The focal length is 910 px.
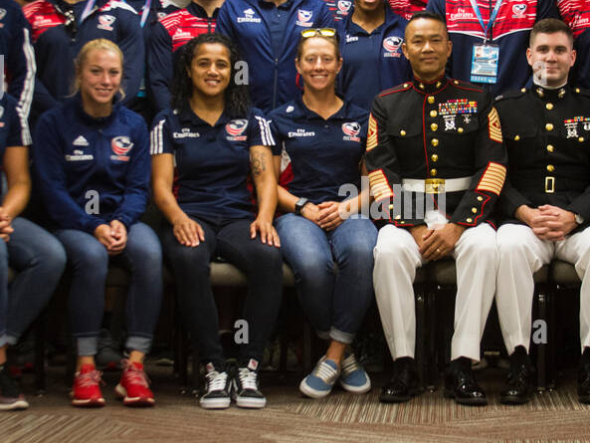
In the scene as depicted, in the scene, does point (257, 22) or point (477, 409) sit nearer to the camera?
point (477, 409)

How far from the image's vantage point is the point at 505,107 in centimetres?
356

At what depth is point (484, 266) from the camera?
3.19 m

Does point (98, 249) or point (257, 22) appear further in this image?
point (257, 22)

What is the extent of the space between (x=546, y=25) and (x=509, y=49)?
390 millimetres

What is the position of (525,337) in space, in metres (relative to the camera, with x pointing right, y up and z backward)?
(0.83, -0.42, -3.21)

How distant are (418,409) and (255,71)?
173cm

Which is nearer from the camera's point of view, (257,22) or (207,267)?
(207,267)

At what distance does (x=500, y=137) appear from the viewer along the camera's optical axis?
3434 mm

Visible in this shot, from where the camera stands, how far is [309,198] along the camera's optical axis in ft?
11.8

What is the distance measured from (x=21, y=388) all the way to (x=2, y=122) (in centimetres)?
99

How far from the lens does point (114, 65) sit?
3.55m

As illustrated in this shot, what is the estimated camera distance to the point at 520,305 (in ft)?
10.5

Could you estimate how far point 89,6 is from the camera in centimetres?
413

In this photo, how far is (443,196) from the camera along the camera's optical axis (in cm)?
343

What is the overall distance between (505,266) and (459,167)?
0.46 metres

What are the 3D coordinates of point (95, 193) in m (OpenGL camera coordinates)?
(-0.74, 0.10, -3.53)

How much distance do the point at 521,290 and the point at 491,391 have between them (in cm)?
43

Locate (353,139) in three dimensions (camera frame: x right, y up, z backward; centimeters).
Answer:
(23, 32, -359)

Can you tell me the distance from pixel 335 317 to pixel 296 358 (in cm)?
72

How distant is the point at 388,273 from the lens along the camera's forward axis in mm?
3250
